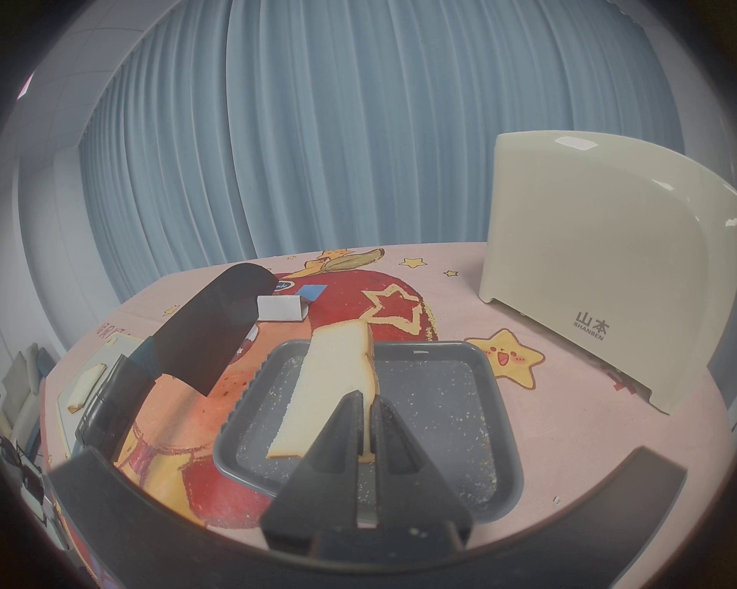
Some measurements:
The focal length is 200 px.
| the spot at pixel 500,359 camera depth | 13 centimetres. |
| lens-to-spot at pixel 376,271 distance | 29 centimetres. |
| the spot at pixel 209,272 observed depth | 44 centimetres. |
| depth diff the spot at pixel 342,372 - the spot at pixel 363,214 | -75 centimetres. |
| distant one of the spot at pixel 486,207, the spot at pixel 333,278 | The spot at pixel 486,207. |
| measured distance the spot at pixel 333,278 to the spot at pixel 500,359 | 23 centimetres. |
